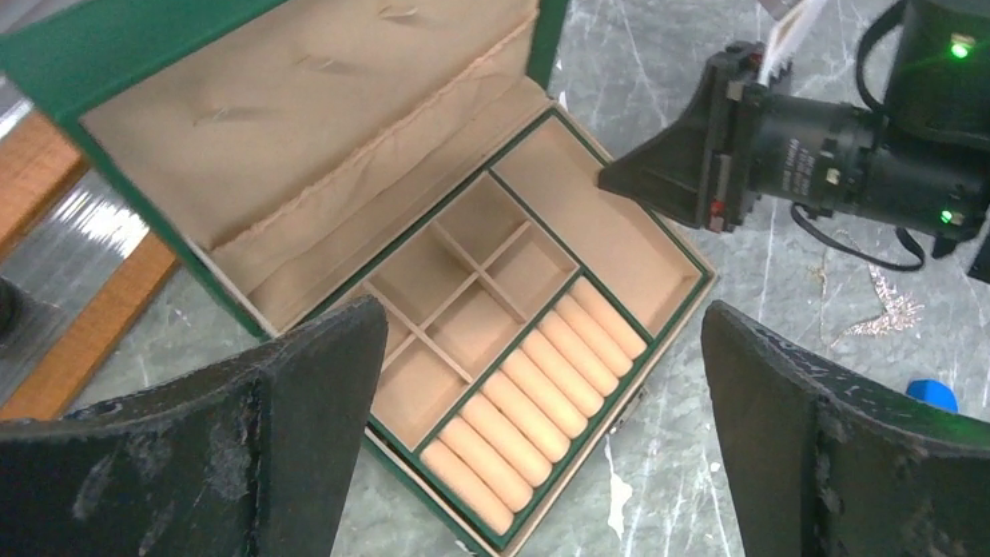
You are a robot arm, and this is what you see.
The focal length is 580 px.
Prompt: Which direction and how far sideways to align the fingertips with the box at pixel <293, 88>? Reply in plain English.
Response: The side offset from the fingertips to the box at pixel <293, 88> works out to 10.0cm left.

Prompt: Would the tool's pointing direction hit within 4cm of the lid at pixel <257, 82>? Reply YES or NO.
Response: NO

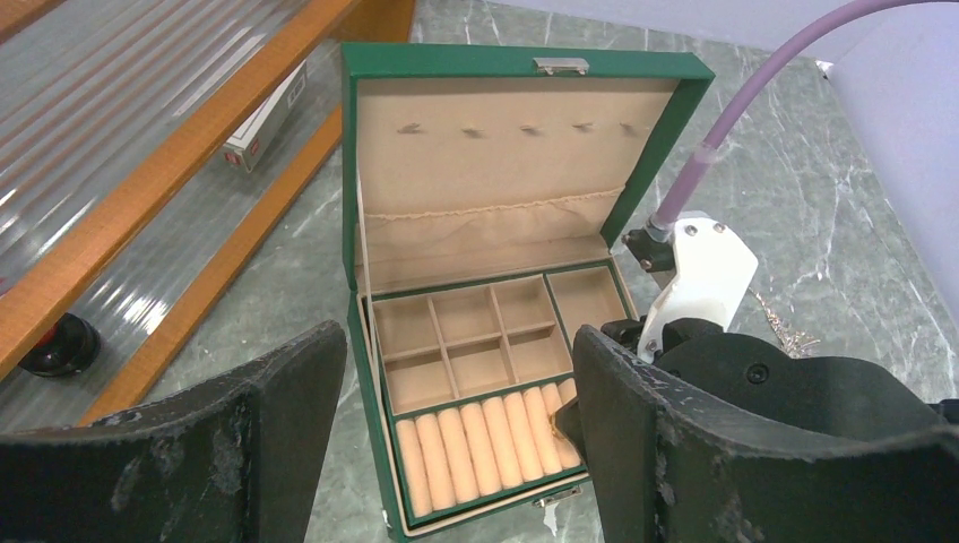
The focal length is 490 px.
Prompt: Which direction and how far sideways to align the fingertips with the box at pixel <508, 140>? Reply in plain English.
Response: The side offset from the fingertips to the box at pixel <508, 140> works out to 2.4cm right.

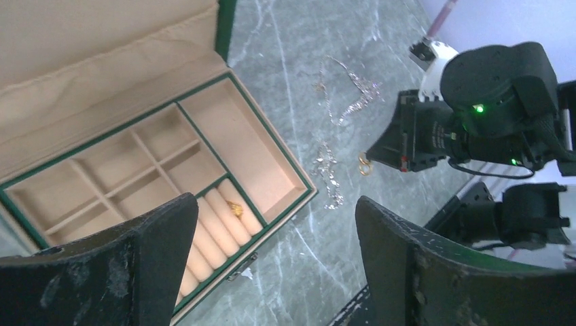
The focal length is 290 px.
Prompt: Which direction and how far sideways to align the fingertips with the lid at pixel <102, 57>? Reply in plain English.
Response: The side offset from the fingertips to the lid at pixel <102, 57> works out to 13.2cm left.

